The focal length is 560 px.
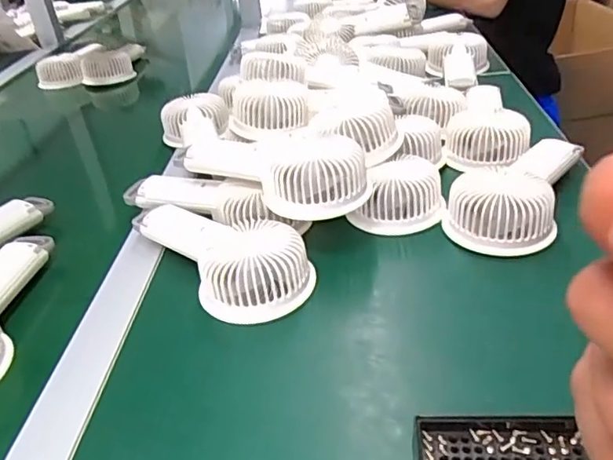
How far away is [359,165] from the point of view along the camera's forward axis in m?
0.453

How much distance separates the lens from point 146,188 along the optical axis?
528 mm

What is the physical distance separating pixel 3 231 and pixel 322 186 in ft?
1.002

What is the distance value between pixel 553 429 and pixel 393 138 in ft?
0.977

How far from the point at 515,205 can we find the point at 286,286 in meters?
0.188

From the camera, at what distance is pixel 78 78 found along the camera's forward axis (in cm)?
93.2

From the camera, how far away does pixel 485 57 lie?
2.524ft

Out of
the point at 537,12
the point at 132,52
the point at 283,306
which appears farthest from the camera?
the point at 537,12

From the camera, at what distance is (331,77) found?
2.162 ft

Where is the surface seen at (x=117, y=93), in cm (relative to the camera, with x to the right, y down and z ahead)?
(-31.4, -22.6, 92.3)

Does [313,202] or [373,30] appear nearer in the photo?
[313,202]

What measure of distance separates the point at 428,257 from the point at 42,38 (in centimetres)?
102.7

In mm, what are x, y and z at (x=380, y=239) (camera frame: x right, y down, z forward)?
(63, 8, 477)

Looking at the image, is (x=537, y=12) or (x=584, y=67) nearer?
(x=537, y=12)

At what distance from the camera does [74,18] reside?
4.135 feet

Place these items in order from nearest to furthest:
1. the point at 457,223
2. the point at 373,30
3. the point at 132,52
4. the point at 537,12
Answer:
the point at 457,223 → the point at 373,30 → the point at 132,52 → the point at 537,12

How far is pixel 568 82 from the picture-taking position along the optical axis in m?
1.632

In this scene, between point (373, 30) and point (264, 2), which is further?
point (264, 2)

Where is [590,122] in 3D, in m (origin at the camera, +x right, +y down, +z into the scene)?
(0.883, -0.336, 1.726)

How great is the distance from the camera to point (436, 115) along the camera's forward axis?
1.982ft

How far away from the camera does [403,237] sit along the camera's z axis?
47.2 centimetres

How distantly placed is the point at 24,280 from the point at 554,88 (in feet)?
4.205

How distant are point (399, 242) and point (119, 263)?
24.7 cm
